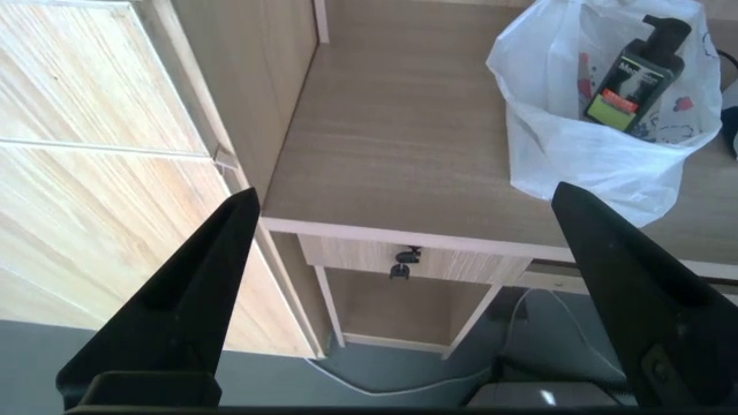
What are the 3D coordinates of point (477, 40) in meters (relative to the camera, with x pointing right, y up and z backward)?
(0.172, 0.271, -0.584)

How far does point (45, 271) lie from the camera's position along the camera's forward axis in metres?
0.600

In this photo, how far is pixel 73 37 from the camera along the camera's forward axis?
23.4 centimetres

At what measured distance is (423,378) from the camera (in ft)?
3.145

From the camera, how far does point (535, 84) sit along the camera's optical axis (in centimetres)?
48.4

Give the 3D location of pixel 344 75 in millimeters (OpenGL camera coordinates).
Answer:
(-29, 200, -538)

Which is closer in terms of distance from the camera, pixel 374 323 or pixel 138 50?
pixel 138 50

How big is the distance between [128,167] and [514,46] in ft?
1.535

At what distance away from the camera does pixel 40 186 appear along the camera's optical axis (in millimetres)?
383

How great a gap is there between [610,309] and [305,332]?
0.701 metres

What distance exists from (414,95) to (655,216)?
1.001 ft

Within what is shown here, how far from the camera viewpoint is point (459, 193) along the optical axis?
0.426 m

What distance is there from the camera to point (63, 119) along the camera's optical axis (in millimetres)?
298

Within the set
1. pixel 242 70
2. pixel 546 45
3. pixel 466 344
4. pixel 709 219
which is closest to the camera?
pixel 242 70

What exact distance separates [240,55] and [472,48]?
378mm

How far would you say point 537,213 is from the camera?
411 mm

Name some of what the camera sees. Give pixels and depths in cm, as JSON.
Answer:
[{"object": "drawer knob", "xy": [399, 269], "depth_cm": 45.9}, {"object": "bag", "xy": [577, 137], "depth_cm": 35.8}]

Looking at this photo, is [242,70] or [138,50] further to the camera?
[242,70]
